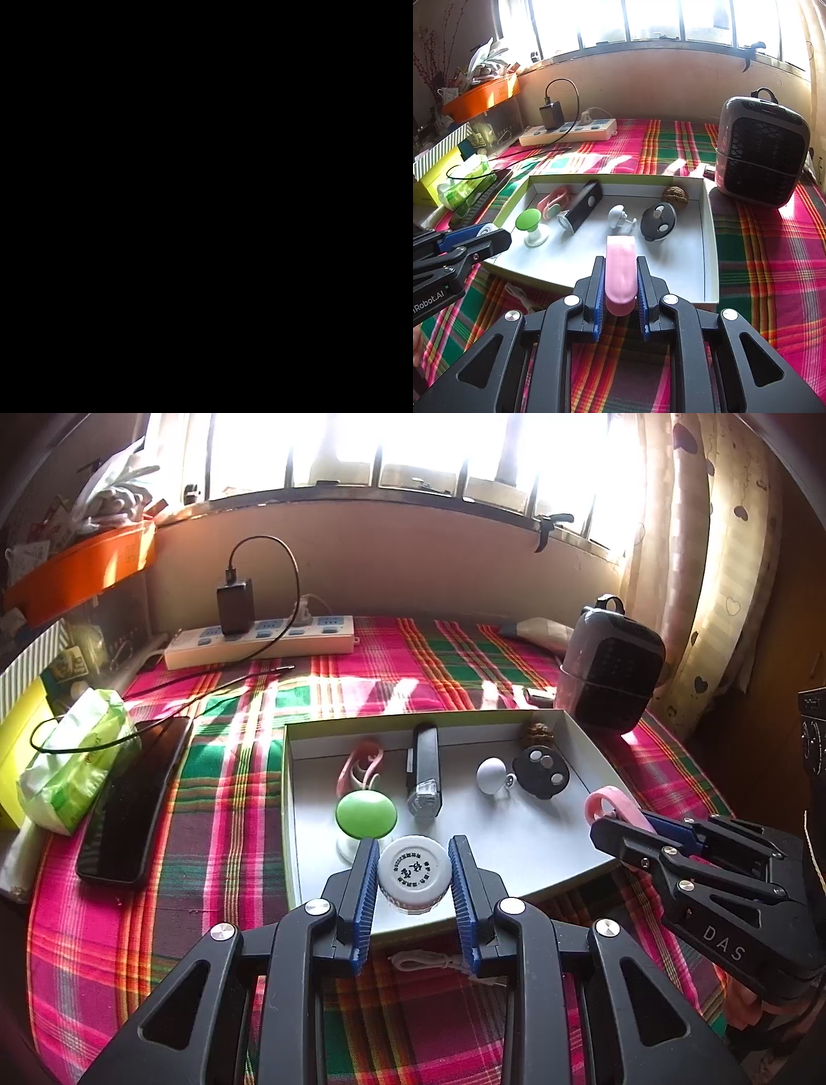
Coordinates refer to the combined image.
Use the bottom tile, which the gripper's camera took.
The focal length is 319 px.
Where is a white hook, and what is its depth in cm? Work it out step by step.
Pixel: (491, 775)
Edge pixels: (479, 789), (505, 766)
Span in the image = √((505 - 479)² + (789 - 766)²) = 35 px
Actual span ≈ 2.5 cm
Distance = focal length × actual span / span in the image = 319 × 2.5 / 35 = 22.8 cm
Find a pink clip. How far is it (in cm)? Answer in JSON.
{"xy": [362, 765], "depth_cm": 21.9}
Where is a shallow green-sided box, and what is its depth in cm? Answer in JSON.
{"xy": [589, 744], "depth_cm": 24.6}
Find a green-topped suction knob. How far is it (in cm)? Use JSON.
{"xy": [365, 817], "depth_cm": 16.9}
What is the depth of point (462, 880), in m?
0.092
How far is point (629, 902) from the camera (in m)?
0.178
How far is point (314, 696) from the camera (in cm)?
29.3
